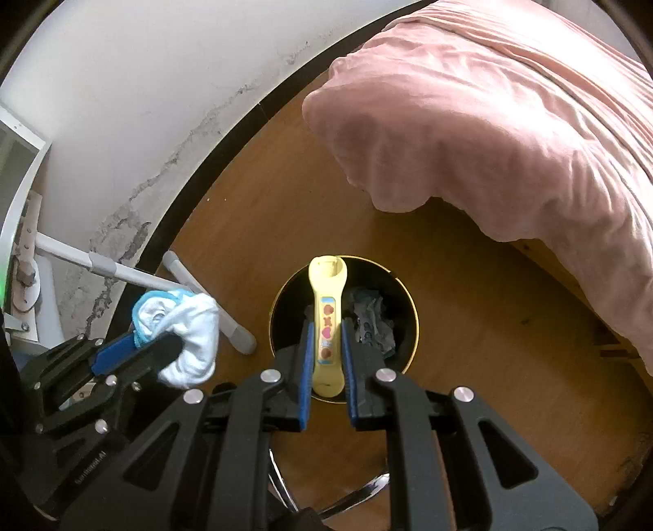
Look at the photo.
The 3D distance between the cloth at 184,327 and the pink cover at 510,123 comes to 377 millimetres.
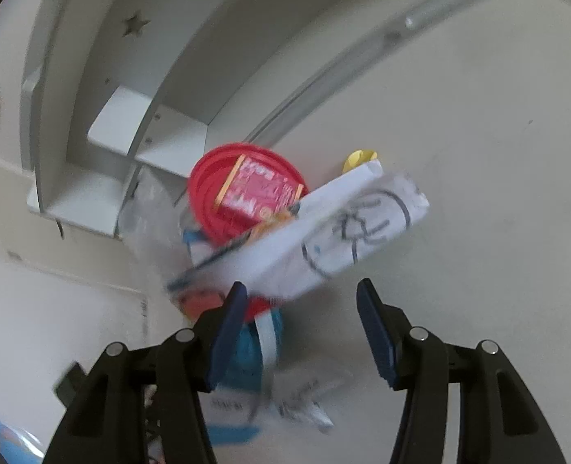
The 3D distance between the red bowl at 212,187 and the black drawing at 343,228 comes to 91 millimetres.
